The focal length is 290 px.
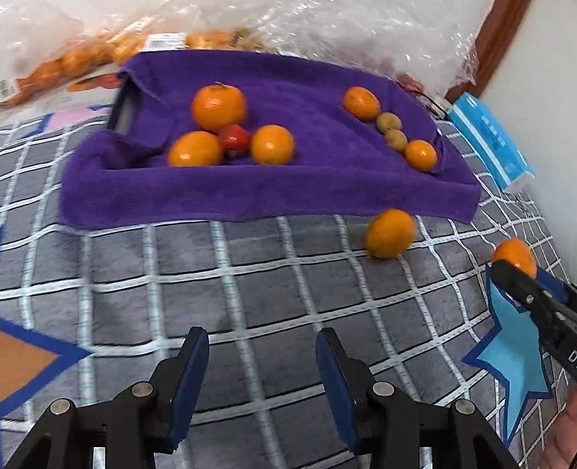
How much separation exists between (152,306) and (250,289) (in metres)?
0.054

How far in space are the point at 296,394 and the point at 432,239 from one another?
173 mm

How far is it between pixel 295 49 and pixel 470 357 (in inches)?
14.80

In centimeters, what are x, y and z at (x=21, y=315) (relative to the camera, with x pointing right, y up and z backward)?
(-14.6, -4.1, -10.1)

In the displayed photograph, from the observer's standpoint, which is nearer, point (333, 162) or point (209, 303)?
point (209, 303)

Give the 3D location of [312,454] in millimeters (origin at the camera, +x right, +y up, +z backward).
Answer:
(14, -103, -106)

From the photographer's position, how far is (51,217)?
137 millimetres

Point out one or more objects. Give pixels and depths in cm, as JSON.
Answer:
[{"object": "red fruit", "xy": [235, 137], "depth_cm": 19.5}]

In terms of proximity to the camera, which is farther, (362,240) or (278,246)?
(362,240)

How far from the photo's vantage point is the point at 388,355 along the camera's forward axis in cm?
15.3

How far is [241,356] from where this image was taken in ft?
0.433

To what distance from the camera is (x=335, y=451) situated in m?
0.109

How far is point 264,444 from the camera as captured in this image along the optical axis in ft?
0.346

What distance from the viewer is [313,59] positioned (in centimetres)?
30.1

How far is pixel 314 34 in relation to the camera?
302 millimetres

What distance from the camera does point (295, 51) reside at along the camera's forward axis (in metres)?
0.316

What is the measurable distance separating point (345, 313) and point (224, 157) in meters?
0.138

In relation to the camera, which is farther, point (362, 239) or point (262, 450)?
point (362, 239)
